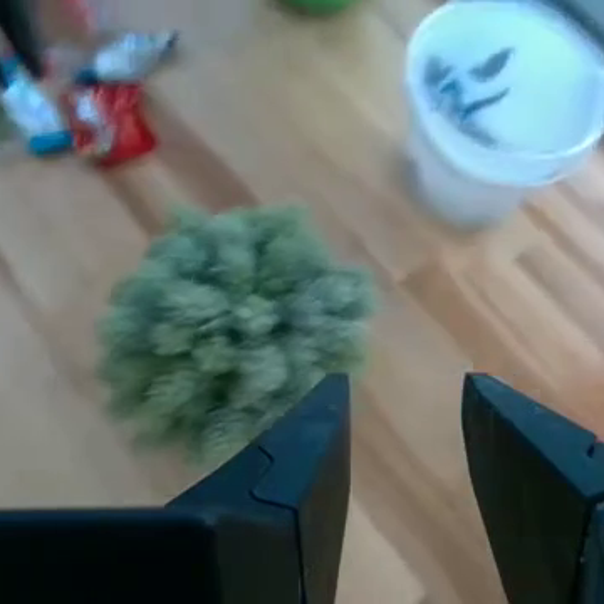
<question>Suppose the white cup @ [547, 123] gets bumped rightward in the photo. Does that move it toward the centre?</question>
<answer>No.</answer>
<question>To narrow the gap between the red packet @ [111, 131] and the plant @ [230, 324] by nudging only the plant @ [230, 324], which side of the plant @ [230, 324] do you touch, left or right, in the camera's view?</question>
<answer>Right.</answer>
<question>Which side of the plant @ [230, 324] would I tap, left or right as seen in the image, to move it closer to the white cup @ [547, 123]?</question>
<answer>Left.</answer>
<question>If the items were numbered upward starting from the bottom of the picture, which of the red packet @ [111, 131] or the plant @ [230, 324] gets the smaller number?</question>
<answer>The plant.</answer>
